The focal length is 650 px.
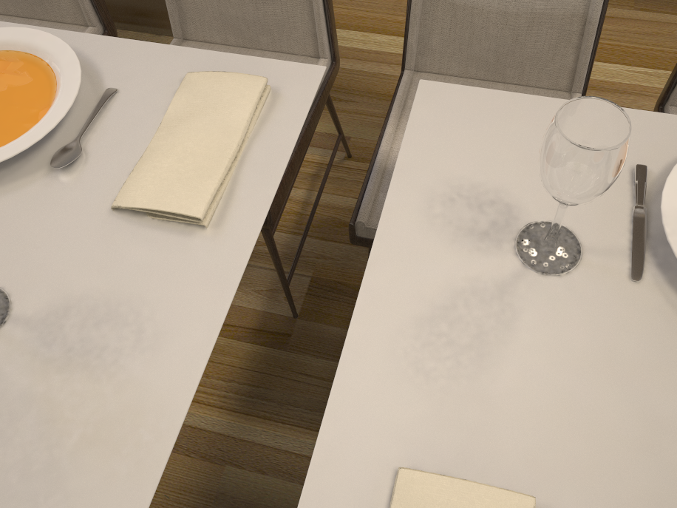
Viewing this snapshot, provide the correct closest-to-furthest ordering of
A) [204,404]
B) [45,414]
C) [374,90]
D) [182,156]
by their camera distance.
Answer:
[45,414], [182,156], [204,404], [374,90]

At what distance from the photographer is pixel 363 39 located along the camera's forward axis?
2.21 meters

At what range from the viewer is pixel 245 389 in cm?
157

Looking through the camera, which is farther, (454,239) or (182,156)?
(182,156)

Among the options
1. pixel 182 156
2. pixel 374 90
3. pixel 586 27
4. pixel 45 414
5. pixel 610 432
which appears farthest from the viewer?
pixel 374 90

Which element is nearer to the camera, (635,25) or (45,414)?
(45,414)

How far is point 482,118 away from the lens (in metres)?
0.96

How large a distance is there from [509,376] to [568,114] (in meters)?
0.30

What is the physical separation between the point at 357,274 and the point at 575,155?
1105 millimetres

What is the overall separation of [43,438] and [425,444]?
42 cm

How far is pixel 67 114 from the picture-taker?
102 cm

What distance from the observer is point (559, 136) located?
2.09 ft

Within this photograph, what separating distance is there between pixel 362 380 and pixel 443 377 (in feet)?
0.30

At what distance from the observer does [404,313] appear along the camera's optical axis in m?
0.80

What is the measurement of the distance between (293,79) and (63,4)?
88 cm

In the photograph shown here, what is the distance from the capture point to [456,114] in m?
0.97

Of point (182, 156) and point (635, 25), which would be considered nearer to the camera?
point (182, 156)

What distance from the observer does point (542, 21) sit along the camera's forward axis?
4.18 feet

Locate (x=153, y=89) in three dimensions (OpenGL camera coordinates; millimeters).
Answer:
(-294, 261, -1038)

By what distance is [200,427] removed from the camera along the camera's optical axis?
1.52 meters

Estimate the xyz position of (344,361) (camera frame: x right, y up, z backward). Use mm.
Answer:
(7, -125, -769)

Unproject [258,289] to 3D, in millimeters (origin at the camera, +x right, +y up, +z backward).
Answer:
(-208, -92, -1710)

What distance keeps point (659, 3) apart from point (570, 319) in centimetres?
190
